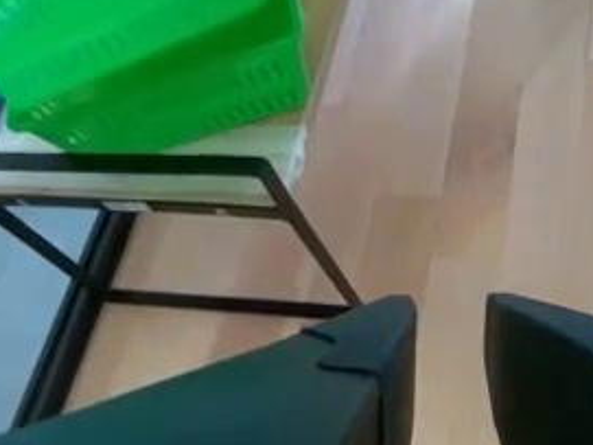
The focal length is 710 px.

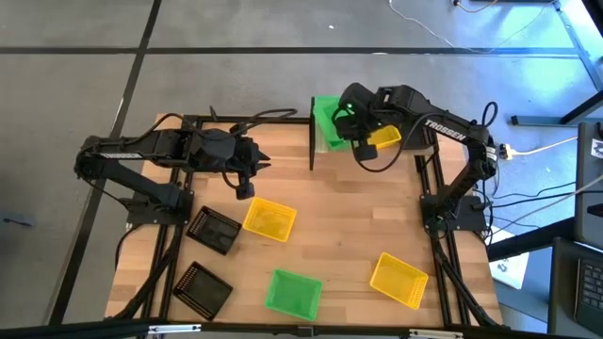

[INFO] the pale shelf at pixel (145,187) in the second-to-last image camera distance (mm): 364
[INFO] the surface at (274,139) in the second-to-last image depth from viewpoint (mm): 358
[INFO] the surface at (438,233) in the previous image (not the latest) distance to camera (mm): 490
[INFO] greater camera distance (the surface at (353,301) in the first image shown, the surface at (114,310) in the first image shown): surface at (114,310) in the first image shown
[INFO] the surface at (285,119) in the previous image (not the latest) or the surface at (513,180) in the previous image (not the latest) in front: surface at (285,119) in the previous image (not the latest)
